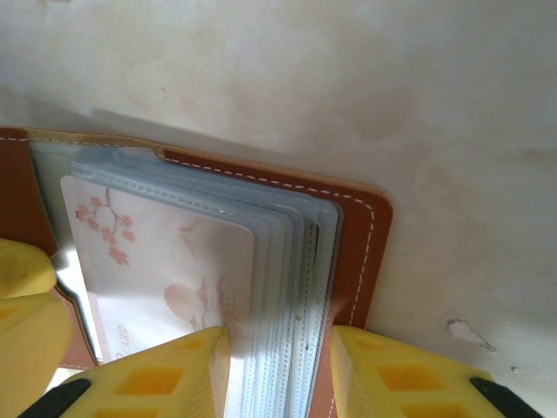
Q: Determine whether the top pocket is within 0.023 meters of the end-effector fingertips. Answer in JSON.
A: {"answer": false}
